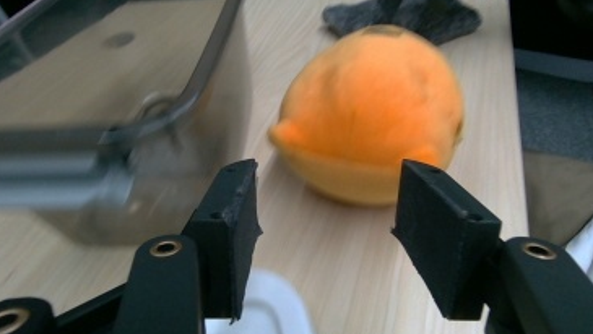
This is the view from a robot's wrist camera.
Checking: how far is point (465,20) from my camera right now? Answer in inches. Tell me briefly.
Point (465,20) has a depth from the camera of 16.5 inches.
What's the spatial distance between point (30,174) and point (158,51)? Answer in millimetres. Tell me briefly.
A string stretched from point (30,174) to point (158,51) would measure 237 millimetres.
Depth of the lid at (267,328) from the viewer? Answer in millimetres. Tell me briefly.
Measured from the camera, the lid at (267,328) is 204 millimetres away.
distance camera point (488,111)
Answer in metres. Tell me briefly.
From the viewpoint of this photo, point (488,111) is 0.335 metres away.
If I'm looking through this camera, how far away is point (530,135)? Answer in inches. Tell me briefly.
The camera sees point (530,135) at a depth of 48.0 inches.
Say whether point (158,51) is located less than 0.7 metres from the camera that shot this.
yes
